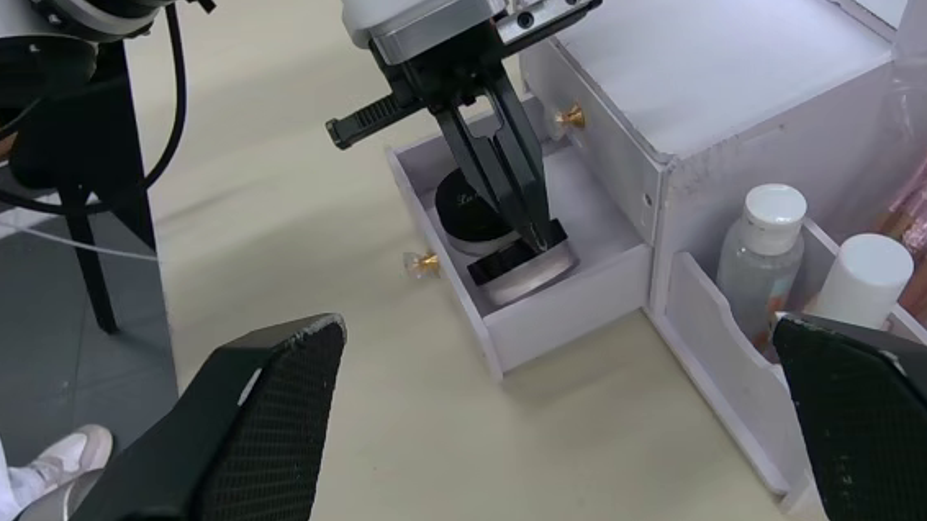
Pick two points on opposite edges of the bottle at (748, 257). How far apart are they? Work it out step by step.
Physical size ≈ 3.2 cm
Endpoints: (723, 248), (795, 276)
Apparent size = √((795 − 723)² + (276 − 248)²) = 77 px
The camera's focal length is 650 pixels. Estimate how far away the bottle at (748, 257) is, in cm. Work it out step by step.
Distance from the camera = focal length × physical size / apparent size = 650 × 3.2 / 77 = 27.0 cm
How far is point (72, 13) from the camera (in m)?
0.27
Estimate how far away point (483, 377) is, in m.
0.34
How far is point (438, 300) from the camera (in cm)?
37.1
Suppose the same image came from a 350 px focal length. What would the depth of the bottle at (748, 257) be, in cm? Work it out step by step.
Distance from the camera = focal length × physical size / apparent size = 350 × 3.2 / 77 = 14.5 cm
